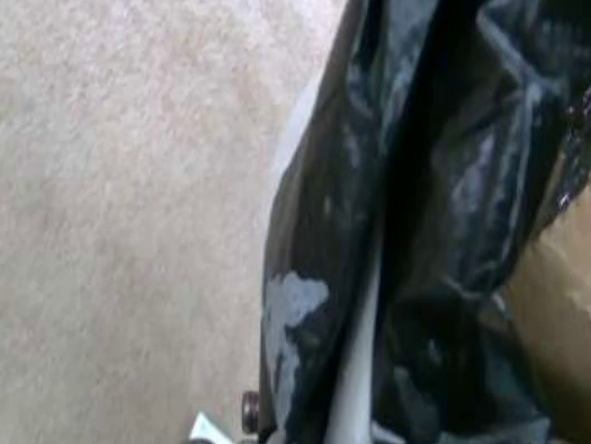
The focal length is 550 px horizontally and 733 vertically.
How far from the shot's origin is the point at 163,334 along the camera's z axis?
47.4 centimetres

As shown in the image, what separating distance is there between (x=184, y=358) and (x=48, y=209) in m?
0.15

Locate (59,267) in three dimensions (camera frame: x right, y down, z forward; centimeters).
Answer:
(-18.0, 2.6, 41.5)

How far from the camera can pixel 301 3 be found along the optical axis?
70.6 centimetres

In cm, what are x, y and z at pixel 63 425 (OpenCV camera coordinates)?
(-17.2, 11.3, 39.5)

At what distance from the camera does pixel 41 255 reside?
1.334 ft

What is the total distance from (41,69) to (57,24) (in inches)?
1.41

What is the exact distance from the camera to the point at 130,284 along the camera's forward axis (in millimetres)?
456

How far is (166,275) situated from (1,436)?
166 millimetres

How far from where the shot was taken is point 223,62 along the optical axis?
58.1 centimetres

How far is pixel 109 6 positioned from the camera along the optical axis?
1.613 feet

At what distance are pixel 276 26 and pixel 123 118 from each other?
242mm

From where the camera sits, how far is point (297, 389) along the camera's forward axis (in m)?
0.09

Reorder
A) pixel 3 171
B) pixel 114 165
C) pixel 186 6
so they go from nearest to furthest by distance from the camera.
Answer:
pixel 3 171
pixel 114 165
pixel 186 6

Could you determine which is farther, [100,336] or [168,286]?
[168,286]

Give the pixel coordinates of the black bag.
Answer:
[409, 227]

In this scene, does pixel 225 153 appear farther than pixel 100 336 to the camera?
Yes

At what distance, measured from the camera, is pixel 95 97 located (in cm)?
46.3
